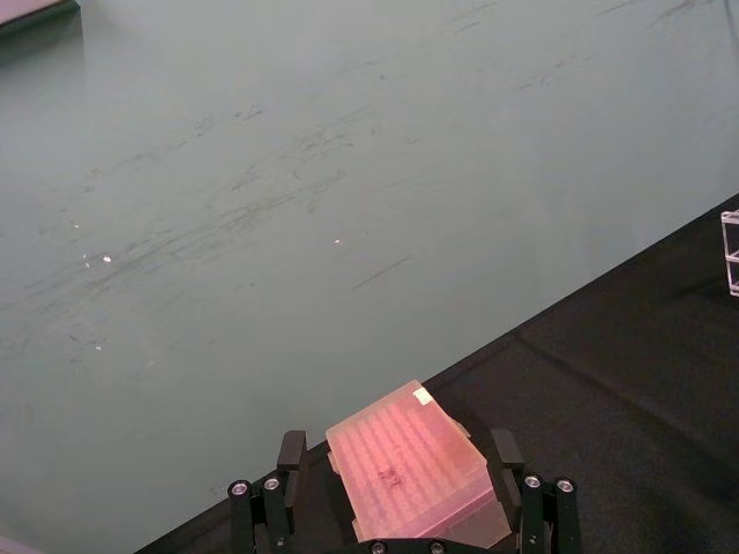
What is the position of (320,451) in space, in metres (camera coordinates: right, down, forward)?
(-0.045, 0.159, 0.399)

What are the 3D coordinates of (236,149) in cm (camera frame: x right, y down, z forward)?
(-19.5, -17.4, 65.1)

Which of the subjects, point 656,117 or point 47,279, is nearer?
point 47,279

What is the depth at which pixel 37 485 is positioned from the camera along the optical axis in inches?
25.74

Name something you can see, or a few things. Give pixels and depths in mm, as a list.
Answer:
- grid-topped pink box (404,468): 265 mm

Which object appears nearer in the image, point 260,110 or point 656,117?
point 260,110

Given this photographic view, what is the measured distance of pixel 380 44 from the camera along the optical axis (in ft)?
2.238

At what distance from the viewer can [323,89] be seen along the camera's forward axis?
2.203 feet

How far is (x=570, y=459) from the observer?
0.949ft

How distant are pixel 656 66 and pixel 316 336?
2.655ft

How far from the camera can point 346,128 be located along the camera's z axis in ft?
2.282

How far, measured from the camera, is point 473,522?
244mm

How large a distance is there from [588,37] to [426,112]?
33.7 cm

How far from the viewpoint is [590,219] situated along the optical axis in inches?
35.23

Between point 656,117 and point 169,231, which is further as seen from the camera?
point 656,117

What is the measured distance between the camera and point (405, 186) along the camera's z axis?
749 millimetres

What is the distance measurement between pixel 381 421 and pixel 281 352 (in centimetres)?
46.0

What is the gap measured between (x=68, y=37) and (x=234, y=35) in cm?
20.1
